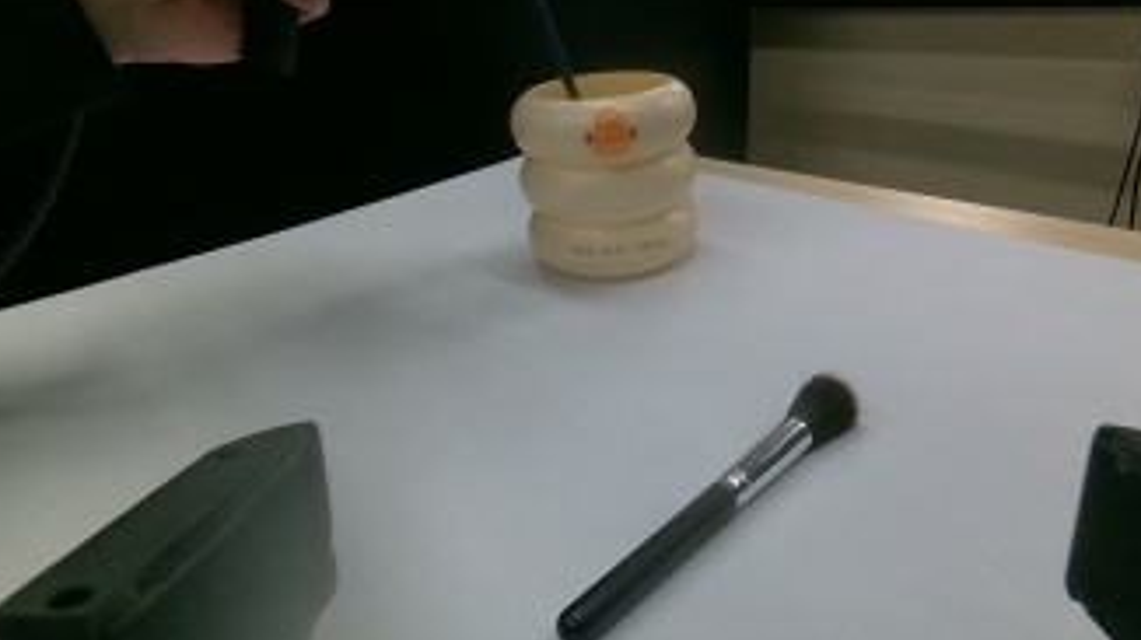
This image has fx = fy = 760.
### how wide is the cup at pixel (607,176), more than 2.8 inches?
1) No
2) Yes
2

